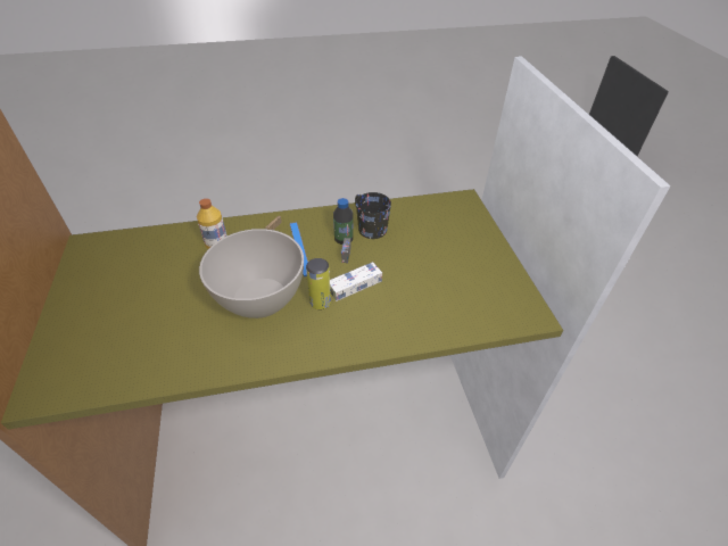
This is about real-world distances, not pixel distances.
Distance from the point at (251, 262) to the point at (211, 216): 168 mm
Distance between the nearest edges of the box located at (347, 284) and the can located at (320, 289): 10 mm
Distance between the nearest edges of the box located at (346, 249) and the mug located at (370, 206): 61 mm
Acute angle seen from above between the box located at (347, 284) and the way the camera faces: 58°
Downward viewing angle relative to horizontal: 45°
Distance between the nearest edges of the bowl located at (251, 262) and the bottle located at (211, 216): 111 mm
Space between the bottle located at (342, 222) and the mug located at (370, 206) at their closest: 17 mm
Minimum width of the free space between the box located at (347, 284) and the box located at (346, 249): 59 mm
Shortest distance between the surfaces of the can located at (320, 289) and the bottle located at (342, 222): 198 mm
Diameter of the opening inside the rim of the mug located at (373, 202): 96 mm
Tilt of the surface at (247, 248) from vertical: 18°
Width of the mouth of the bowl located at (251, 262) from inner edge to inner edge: 231 mm
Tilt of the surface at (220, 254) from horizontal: 78°
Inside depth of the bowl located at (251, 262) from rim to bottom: 122 mm
